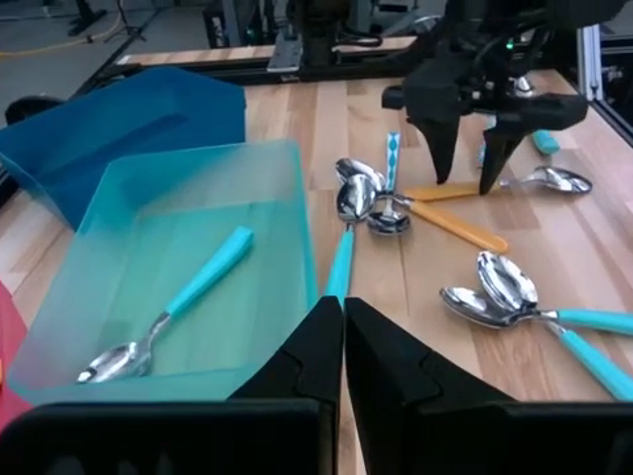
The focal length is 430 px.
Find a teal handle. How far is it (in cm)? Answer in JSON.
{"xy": [234, 250], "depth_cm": 38.7}
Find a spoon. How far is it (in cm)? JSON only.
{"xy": [121, 362], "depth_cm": 30.6}
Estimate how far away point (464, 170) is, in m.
0.470
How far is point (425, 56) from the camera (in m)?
0.657
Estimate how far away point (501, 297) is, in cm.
31.8
